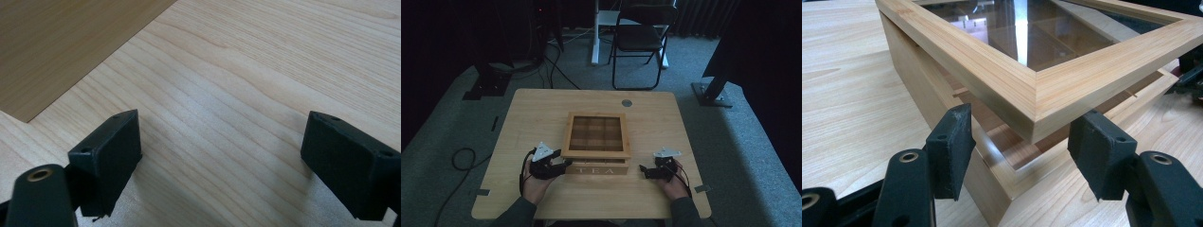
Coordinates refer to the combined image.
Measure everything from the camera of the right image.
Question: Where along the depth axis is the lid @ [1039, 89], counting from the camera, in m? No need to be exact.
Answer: Approx. 0.08 m

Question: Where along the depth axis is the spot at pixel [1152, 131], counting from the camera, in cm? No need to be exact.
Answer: Approx. 26 cm

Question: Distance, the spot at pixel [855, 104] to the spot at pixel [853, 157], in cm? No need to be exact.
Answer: Approx. 7 cm

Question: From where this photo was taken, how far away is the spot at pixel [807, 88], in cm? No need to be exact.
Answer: Approx. 22 cm

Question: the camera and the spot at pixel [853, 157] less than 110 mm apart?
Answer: No

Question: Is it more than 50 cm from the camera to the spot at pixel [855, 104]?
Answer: No

